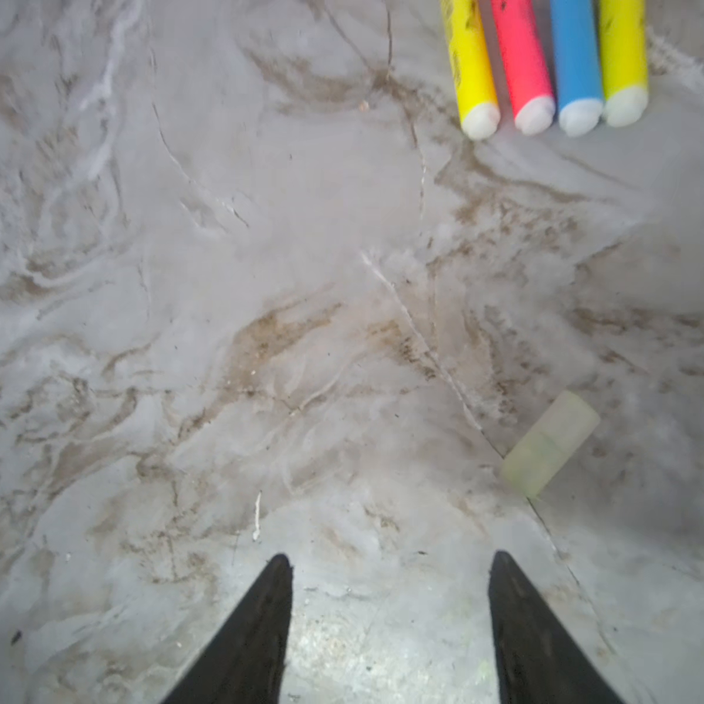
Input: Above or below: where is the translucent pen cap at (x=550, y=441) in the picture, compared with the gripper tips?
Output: above
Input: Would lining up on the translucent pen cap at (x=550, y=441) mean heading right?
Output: yep
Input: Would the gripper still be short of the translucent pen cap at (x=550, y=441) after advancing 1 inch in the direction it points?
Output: yep
